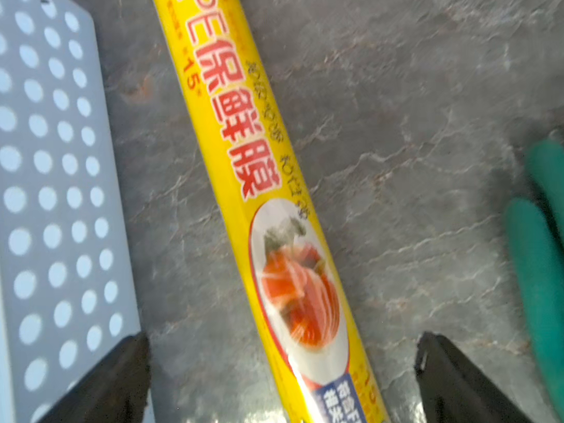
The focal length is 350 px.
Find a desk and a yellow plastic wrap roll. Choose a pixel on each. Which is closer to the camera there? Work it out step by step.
Desk: at (426, 74), depth ≈ 16.5 cm
Yellow plastic wrap roll: at (242, 149), depth ≈ 14.4 cm
Compare the depths: 14.4 < 16.5
Closer to the camera: yellow plastic wrap roll
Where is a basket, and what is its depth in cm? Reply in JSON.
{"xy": [38, 160], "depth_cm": 14.3}
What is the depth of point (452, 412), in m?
0.077
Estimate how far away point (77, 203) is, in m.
0.158
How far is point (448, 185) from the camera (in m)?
0.161
